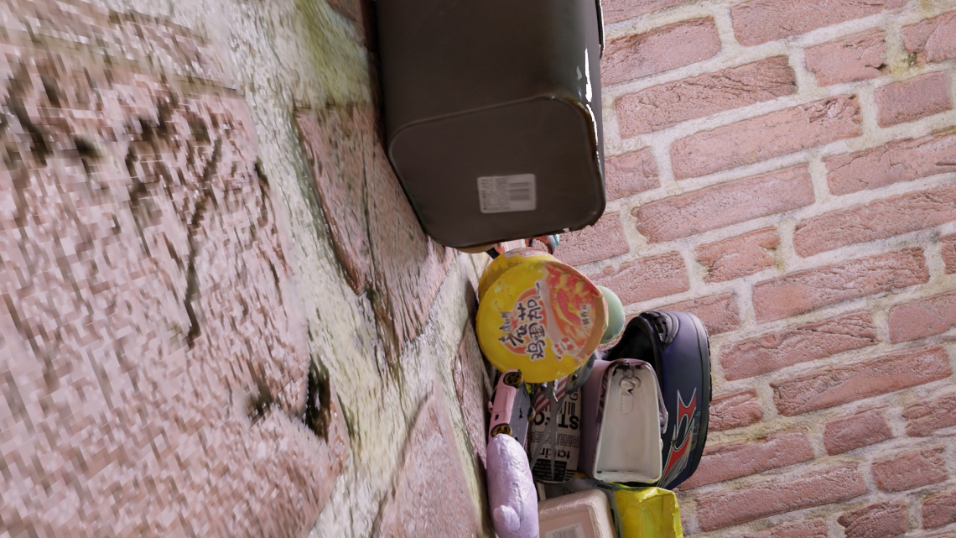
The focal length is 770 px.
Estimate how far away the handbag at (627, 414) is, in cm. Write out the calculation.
Edges: (622, 358), (622, 483)
Physical size ≈ 15.6 cm
Size in pixels = 483 - 358 = 125 px
Distance = focal length · physical size / size in pixels = 770 · 15.6 / 125 = 96.1 cm
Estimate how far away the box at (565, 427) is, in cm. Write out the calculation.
Edges: (559, 379), (555, 483)
Physical size ≈ 13.1 cm
Size in pixels = √((559 - 555)² + (483 - 379)²) = 104 px
Distance = focal length · physical size / size in pixels = 770 · 13.1 / 104 = 97.0 cm
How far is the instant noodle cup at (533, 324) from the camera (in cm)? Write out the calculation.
Edges: (541, 250), (541, 383)
Physical size ≈ 14.7 cm
Size in pixels = 383 - 250 = 133 px
Distance = focal length · physical size / size in pixels = 770 · 14.7 / 133 = 85.1 cm
